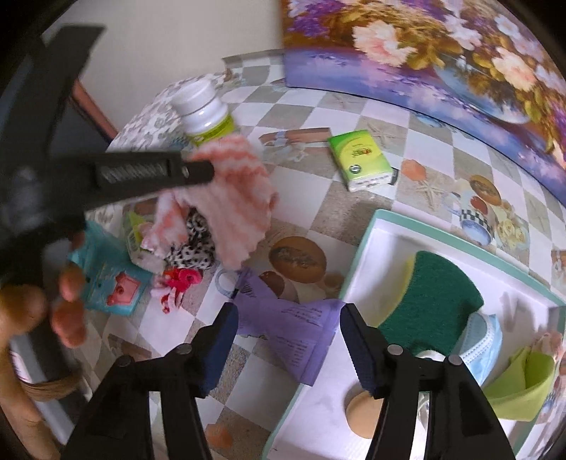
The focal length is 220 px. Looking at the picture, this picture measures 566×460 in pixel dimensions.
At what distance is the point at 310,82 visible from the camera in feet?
0.90

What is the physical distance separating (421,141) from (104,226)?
0.50 meters

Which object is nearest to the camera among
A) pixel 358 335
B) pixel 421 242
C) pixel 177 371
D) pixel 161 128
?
pixel 177 371

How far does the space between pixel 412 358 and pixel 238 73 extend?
524 millimetres

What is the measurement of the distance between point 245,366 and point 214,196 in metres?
0.14

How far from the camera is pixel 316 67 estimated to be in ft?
0.81

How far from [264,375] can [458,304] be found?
166 millimetres

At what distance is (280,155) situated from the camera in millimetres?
240

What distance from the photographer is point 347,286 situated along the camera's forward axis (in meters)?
0.15

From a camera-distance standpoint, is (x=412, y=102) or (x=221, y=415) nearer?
(x=221, y=415)

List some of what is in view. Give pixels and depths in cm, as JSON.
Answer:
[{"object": "tray", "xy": [383, 253], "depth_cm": 17.5}, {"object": "sponge", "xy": [438, 297], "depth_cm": 12.6}]

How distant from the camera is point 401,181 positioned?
7.78 inches

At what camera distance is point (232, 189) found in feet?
0.52

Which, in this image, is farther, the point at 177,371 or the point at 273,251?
the point at 273,251

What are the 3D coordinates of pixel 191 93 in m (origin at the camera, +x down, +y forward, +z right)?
(-0.162, 0.167, -0.099)

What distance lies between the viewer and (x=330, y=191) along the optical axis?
21.0cm

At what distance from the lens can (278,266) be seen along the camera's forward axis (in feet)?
0.64

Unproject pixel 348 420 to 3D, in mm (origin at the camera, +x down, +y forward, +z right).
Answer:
(133, 125, 48)
